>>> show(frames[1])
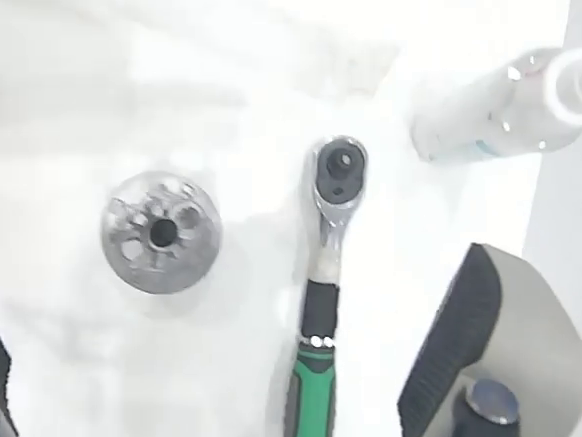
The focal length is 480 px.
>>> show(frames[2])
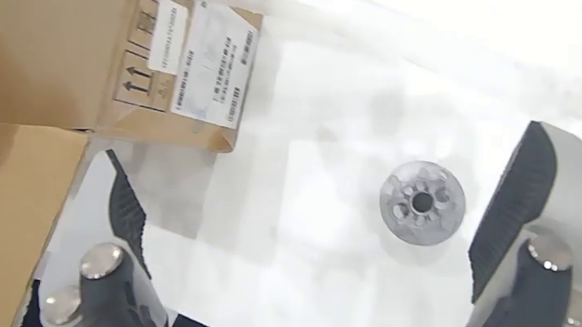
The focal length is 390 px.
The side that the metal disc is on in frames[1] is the left.
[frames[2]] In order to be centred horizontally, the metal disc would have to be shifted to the left.
